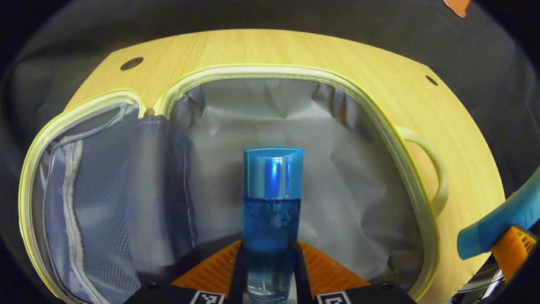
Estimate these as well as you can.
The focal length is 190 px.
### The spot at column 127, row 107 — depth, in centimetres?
15.7 cm

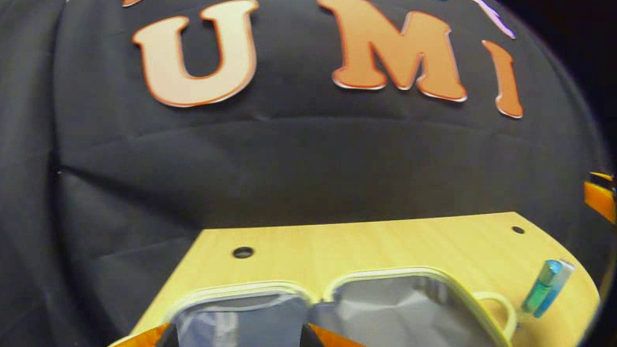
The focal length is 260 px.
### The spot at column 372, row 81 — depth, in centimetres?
57.4 cm

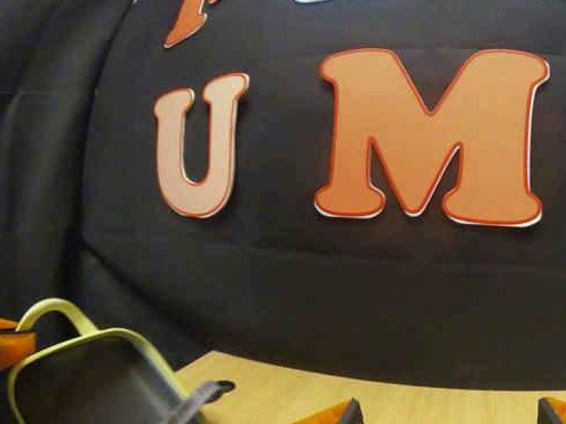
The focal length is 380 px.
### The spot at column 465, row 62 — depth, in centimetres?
45.3 cm

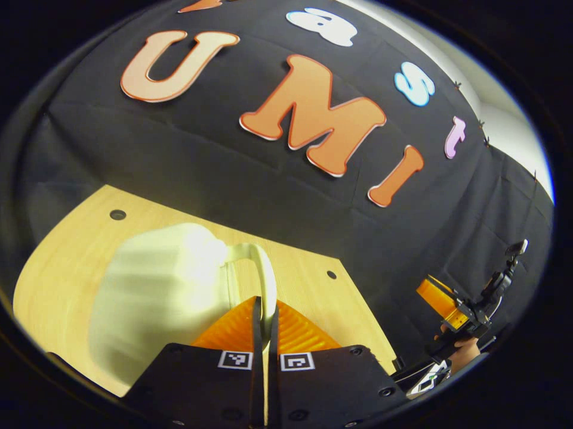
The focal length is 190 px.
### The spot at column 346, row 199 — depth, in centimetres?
67.6 cm

